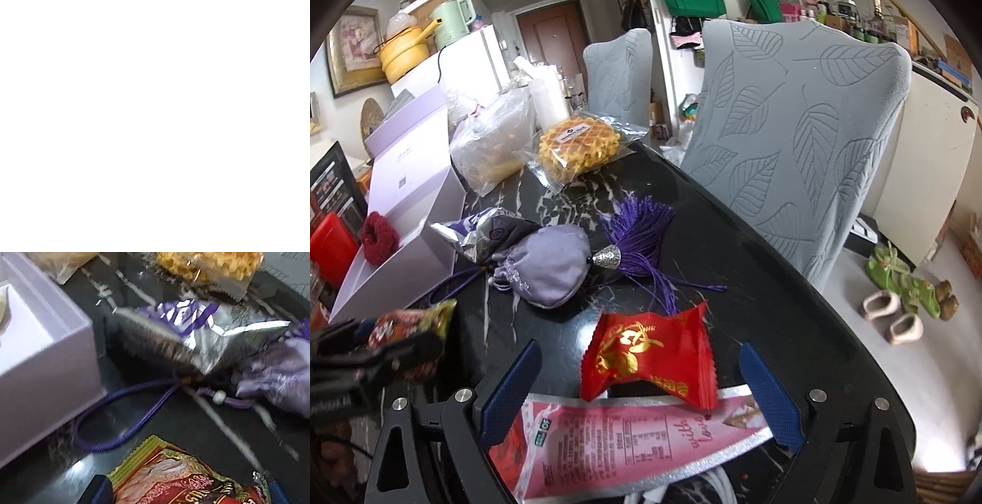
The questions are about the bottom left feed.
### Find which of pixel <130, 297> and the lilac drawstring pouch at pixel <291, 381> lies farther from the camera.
Pixel <130, 297> is further.

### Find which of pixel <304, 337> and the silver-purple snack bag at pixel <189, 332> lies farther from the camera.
Pixel <304, 337> is further.

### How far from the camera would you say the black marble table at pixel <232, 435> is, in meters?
Around 0.163 m.

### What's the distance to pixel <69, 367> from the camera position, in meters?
About 0.142 m from the camera.

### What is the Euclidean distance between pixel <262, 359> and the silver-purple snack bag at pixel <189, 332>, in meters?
I get 0.051 m.

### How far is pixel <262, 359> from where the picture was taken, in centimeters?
16.8 cm from the camera.

